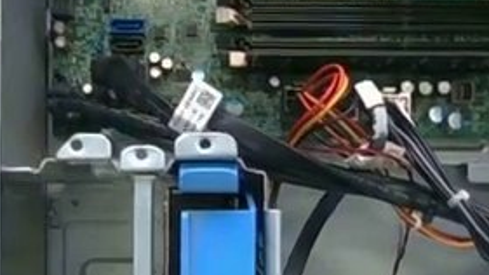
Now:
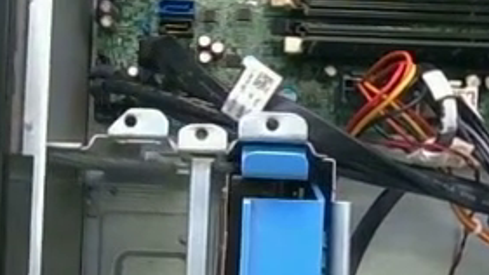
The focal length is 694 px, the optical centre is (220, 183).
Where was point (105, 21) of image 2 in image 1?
[59, 42]
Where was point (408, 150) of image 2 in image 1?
[344, 155]
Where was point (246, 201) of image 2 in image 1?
[184, 214]
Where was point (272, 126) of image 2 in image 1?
[205, 145]
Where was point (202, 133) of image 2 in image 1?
[142, 153]
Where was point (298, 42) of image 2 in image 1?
[242, 56]
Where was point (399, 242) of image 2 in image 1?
[346, 239]
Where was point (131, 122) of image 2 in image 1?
[77, 146]
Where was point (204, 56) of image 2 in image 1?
[154, 72]
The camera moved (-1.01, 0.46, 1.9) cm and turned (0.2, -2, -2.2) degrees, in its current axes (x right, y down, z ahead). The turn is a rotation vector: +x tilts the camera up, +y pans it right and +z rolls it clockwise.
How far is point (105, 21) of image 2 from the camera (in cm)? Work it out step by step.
Same point in image 1: (59, 42)
Lens distortion: small
Corrected for the turn = (59, 42) rotated by (-0.2, 2, 2.2) degrees = (90, 40)
Disparity in y = 40 − 21 = 19 px
Pixels from centre = 40 − 183 = -143 px
Depth = (focal length × move down − pixels from centre × move ahead) / disparity = (694 × 0.46 − (-143) × 1.9) / 19 = (319.24 − (-271.7)) / 19 = 590.94 / 19 = 31.1 cm
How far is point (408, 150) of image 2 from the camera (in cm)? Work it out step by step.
Same point in image 1: (344, 155)
Lens distortion: small
Corrected for the turn = (344, 155) rotated by (-0.2, 2, 2.2) degrees = (370, 163)
Disparity in x = 370 − 408 = -38 px
Pixels from centre = 370 − 220 = 150 px
Depth = (focal length × move right − pixels from centre × move ahead) / disparity = (694 × (-1.01) − 150 × 1.9) / (-38) = (-700.94 − 285) / (-38) = -985.94 / (-38) = 25.9 cm
